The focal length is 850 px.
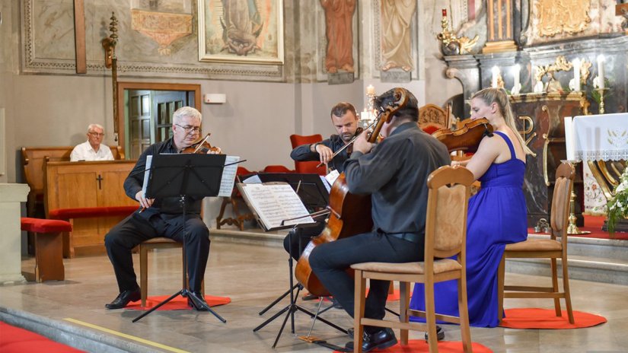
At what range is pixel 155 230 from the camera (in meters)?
5.64

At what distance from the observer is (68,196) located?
9055mm

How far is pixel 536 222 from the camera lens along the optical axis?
865cm

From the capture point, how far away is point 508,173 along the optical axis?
16.3 feet

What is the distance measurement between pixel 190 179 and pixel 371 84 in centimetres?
688

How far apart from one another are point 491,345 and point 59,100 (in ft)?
25.4

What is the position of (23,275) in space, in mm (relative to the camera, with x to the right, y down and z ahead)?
(-2455, 839, 7145)

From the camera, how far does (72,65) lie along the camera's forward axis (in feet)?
34.9

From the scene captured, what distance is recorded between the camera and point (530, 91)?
1162 cm

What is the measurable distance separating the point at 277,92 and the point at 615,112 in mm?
4678

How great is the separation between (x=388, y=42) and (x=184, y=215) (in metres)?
7.13

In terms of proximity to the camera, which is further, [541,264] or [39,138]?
[39,138]

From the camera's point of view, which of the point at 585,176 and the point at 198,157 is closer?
the point at 198,157

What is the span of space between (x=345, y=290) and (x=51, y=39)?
7.60 meters

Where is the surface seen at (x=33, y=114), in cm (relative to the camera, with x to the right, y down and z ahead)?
(-346, -76, 1043)

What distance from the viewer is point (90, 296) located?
6156 mm

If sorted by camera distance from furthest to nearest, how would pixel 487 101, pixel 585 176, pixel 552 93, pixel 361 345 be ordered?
pixel 585 176 → pixel 552 93 → pixel 487 101 → pixel 361 345

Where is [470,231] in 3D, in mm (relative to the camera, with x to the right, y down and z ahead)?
(909, 320, 4906)

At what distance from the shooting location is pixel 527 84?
11.7 m

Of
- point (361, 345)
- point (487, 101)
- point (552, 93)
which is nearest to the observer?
point (361, 345)

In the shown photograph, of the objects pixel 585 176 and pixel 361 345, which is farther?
pixel 585 176

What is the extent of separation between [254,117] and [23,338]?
8.23 metres

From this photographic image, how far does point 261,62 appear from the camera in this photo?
40.0 feet
